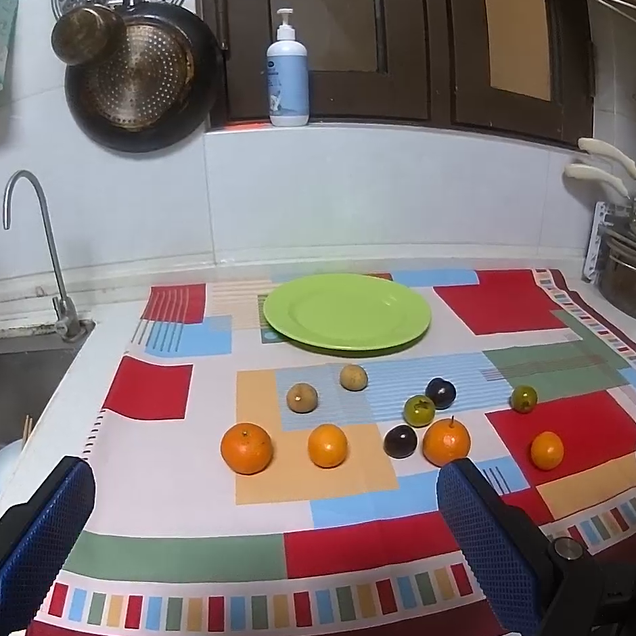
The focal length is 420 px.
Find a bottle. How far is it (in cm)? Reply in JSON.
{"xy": [287, 58], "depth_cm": 48.1}
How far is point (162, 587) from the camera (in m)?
0.23
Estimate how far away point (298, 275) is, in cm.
63.0
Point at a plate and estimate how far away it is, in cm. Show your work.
Pixel: (332, 312)
Edges: (263, 312), (430, 312)
Apparent size = 430 - 263 = 167 px
Physical size ~ 21.7 cm
Distance = focal length * physical size / apparent size = 420 * 21.7 / 167 = 54.6 cm
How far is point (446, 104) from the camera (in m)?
0.57
